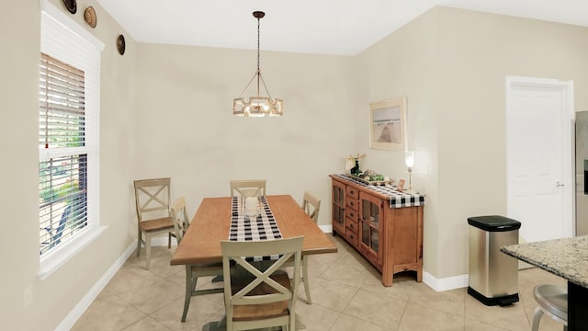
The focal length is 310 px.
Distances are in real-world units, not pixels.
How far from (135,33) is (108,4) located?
2.55 feet

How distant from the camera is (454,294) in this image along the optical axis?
2.85 metres

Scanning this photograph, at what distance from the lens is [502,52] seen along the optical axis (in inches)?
119

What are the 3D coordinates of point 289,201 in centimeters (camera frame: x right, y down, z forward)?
(-4, 38, 325)

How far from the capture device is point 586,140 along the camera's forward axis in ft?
10.4

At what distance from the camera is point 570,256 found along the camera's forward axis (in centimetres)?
145

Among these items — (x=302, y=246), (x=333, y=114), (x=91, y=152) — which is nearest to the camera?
(x=302, y=246)

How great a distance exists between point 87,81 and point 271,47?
7.41ft

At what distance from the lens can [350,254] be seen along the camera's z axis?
3865 mm

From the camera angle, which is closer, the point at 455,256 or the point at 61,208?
the point at 61,208

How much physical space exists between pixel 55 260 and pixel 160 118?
2303 mm

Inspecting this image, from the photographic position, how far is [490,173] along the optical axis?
300 centimetres

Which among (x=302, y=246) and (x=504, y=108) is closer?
(x=302, y=246)

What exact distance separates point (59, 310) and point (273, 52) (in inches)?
144

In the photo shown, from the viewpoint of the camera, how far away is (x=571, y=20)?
10.5 feet

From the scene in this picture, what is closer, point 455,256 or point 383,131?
point 455,256

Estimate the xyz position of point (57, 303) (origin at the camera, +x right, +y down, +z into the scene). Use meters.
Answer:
(-1.69, 0.99, 2.20)

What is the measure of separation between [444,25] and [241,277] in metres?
2.84

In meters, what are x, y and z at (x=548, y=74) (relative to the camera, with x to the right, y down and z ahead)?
(2.65, -0.95, 3.21)

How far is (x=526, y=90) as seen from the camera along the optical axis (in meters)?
3.21

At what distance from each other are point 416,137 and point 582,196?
6.30 feet

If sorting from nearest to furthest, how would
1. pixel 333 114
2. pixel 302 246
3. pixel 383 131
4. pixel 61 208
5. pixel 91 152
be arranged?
pixel 302 246, pixel 61 208, pixel 91 152, pixel 383 131, pixel 333 114

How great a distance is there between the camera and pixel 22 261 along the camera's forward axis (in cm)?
183
